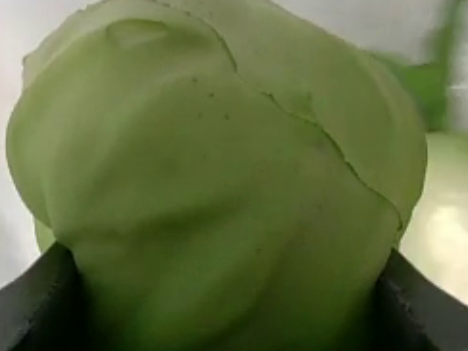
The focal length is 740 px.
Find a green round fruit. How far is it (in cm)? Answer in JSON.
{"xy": [226, 209], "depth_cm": 11.3}
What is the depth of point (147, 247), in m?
0.12
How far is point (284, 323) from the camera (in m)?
0.12
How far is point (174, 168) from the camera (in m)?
0.11
